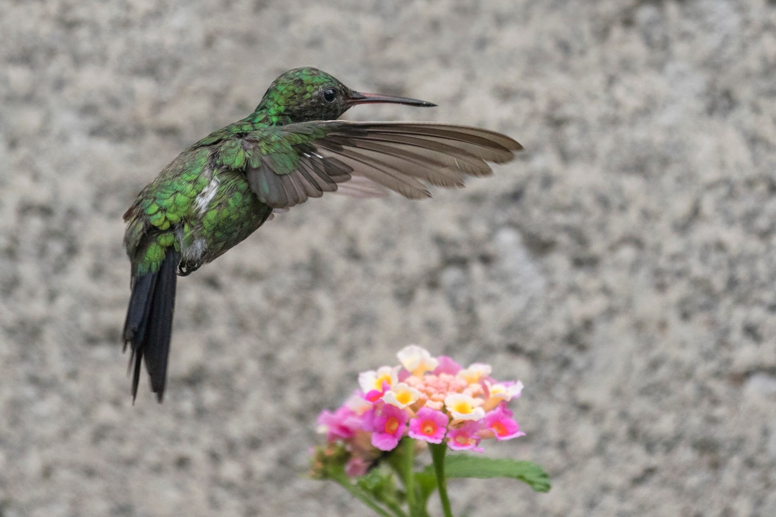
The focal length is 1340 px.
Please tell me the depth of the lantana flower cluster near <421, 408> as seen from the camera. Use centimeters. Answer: 24.4 cm.
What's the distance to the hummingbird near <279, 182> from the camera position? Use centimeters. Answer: 24.9 cm.
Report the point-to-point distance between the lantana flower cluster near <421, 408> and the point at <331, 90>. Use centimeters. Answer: 6.8 cm.
